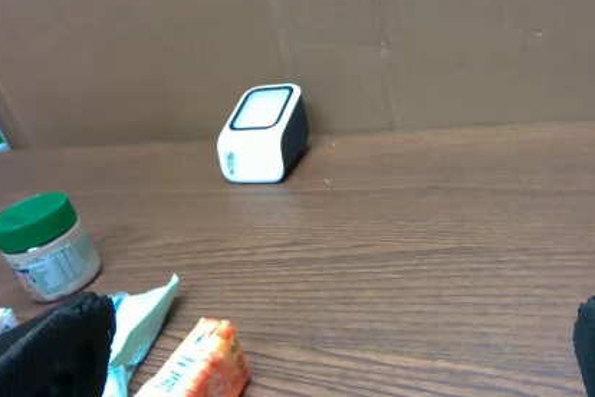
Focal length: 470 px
Which direction along the image's vertical axis must the gripper shift to point at the small orange packet @ column 200, row 380? Answer: Down
would 20 centimeters of forward travel leave the gripper short of the jar @ column 43, row 242
Answer yes or no. Answer: Yes
How far across, left or right, is the small orange packet @ column 200, row 380 from the jaws? Answer: Left 8.9 centimeters
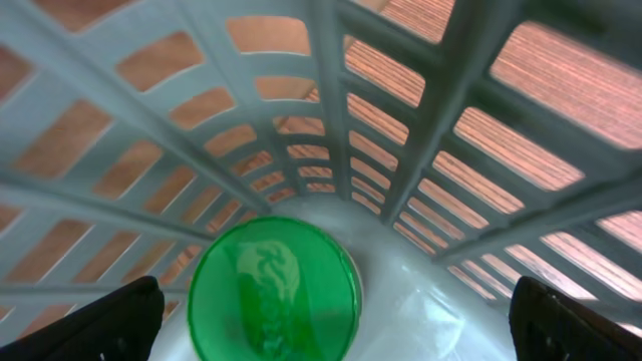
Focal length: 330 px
Which direction along the image's vertical axis must the gripper shift to point at the green cap @ column 275, row 301? Answer: Down
would 4.5 centimeters of forward travel leave the gripper short of the green cap @ column 275, row 301
Answer yes or no. Answer: No
How far across, left or right, is the green cap @ column 275, row 301 from the jaws? Answer: Left 1.7 centimeters
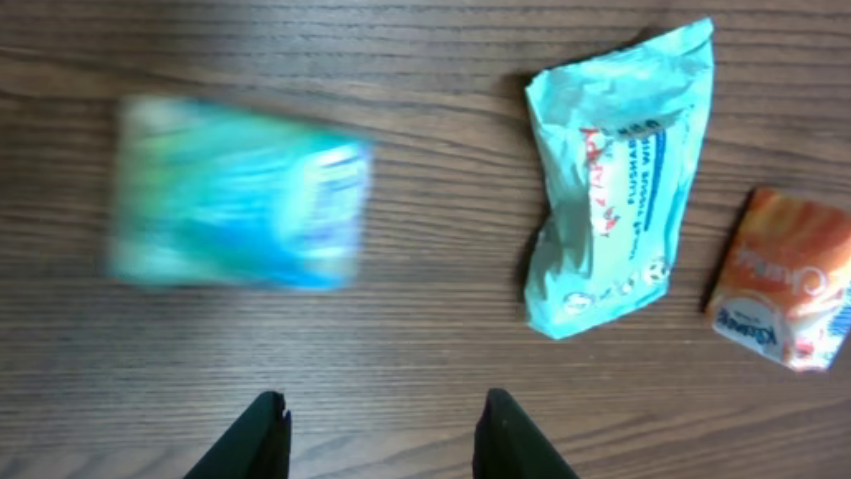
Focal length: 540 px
Which direction along the image's vertical axis must the gripper shift to point at the wipes packet @ column 618, row 104? Answer: Up
would 10 centimeters of forward travel leave the gripper short of the wipes packet @ column 618, row 104
Answer yes or no. Answer: Yes
How far across, left or right, is the small orange packet @ column 807, row 255 from the jaws? Answer: Right 20.0 centimeters
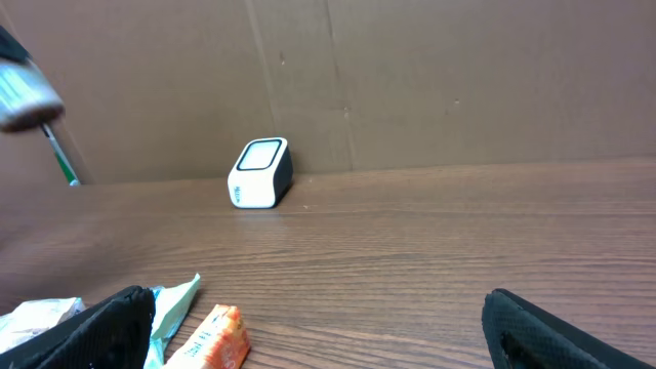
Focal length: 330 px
Which direction along the image's vertical axis must the gripper shift to point at the small orange packet @ column 215, row 349? Answer: Down
would 6 centimeters of forward travel leave the gripper short of the small orange packet @ column 215, row 349
Answer yes or no. Answer: Yes
How far across, left or right, is the small orange packet @ column 215, row 349 from the jaws? Answer: Left 8.9 centimeters
